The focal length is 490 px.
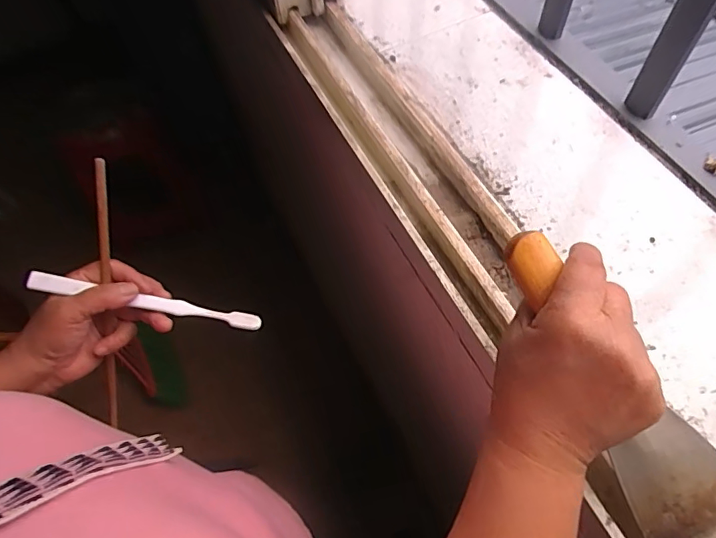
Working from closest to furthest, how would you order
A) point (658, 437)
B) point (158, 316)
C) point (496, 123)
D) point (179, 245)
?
point (658, 437) < point (158, 316) < point (496, 123) < point (179, 245)

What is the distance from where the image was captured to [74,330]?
0.39m

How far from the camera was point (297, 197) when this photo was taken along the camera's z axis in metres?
1.42

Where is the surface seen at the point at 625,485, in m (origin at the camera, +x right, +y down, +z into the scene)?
(0.154, 0.124, 0.281)

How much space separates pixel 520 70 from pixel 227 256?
1208mm

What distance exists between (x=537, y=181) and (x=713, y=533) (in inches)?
10.87

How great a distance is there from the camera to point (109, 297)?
15.46 inches

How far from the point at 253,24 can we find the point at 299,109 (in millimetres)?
220

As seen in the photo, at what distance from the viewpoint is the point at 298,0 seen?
0.55 m

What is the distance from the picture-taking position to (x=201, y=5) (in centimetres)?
116.7

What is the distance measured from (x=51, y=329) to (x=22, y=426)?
0.309 feet

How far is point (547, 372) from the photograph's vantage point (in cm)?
24.5

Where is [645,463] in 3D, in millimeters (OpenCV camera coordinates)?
(164, 111, 279)

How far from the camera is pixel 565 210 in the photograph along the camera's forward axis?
1.357 ft

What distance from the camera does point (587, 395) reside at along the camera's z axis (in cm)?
24.1

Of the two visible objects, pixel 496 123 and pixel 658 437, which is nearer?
pixel 658 437

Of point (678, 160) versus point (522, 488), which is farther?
point (678, 160)

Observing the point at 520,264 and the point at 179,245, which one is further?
the point at 179,245

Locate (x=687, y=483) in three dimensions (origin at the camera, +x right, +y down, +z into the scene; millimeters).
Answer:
(187, 121, 277)

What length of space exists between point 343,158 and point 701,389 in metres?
1.05

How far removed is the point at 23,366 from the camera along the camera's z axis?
37.5 cm

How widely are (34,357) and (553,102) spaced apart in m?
0.51

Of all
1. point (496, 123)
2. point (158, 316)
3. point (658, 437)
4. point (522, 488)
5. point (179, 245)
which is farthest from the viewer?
point (179, 245)
